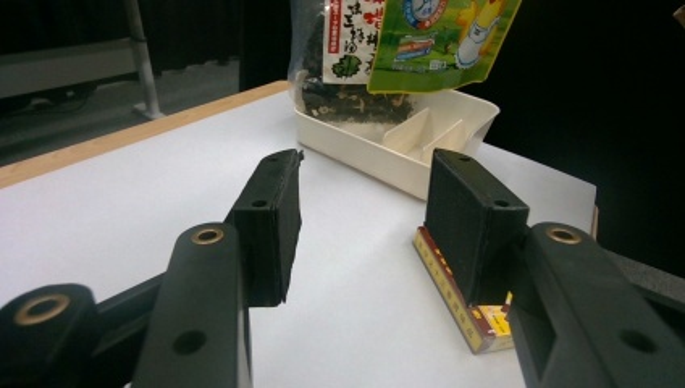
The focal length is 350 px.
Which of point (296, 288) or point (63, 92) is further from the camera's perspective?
point (63, 92)

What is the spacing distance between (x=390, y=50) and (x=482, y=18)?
0.313 feet

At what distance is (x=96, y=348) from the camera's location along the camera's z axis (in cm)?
6.1

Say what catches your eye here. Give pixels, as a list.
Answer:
- box [461, 304]

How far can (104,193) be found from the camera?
0.354 metres

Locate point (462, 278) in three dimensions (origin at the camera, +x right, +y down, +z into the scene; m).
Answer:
(0.031, 0.022, 0.091)

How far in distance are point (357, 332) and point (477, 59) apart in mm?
284

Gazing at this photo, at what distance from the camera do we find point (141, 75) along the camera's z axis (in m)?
1.648

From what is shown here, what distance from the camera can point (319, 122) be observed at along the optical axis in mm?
432

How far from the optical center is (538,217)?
418 mm

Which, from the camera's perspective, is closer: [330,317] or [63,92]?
[330,317]

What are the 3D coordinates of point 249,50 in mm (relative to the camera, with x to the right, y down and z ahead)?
(-393, -609, 1483)

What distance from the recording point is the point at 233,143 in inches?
18.30

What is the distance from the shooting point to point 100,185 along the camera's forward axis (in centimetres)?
36.3

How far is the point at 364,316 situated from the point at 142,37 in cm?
175.8

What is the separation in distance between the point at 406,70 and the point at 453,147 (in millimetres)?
161

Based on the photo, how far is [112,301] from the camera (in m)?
0.067
